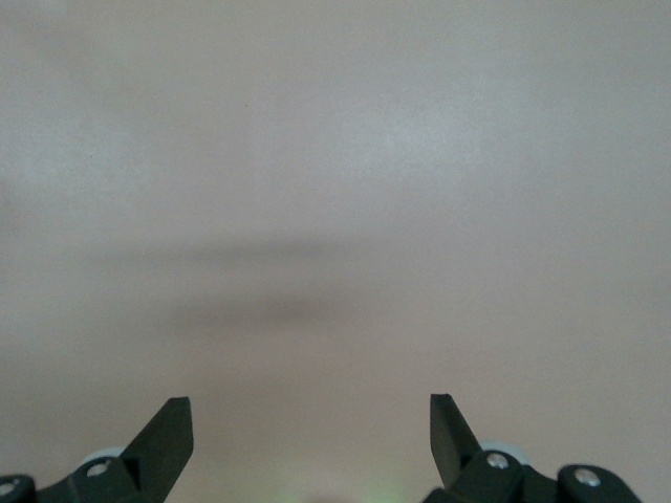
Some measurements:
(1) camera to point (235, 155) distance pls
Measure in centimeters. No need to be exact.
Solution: It's 60 centimeters away.
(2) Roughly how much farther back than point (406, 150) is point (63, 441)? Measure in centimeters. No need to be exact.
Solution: That's about 10 centimeters.
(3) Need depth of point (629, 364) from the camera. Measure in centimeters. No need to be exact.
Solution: Roughly 63 centimeters.
